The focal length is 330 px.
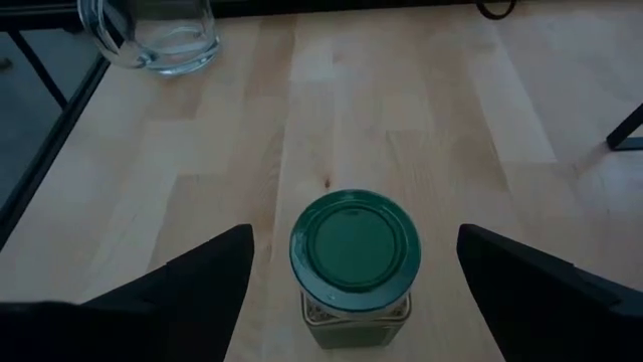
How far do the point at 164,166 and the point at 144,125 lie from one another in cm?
6.0

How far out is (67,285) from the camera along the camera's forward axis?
22.4cm

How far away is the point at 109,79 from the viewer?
0.35m

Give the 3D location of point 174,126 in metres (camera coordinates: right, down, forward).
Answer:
(-0.139, -0.052, 0.301)

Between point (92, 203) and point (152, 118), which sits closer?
point (92, 203)

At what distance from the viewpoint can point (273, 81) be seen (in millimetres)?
324

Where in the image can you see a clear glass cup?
(151, 36)

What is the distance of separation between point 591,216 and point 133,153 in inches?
14.26

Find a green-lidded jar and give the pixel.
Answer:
(354,250)

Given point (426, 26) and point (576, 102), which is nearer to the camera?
point (576, 102)

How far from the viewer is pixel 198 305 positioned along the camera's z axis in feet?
0.23

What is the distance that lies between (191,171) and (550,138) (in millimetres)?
294

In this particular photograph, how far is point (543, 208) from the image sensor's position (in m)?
0.23

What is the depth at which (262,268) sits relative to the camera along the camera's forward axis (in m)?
0.22

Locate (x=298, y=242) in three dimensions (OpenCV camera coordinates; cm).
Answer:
(-0.9, 2.0, 11.0)

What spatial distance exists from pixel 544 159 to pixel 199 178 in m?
0.27

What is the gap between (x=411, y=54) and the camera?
332mm

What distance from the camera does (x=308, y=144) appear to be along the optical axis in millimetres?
277

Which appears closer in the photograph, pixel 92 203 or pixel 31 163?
pixel 92 203
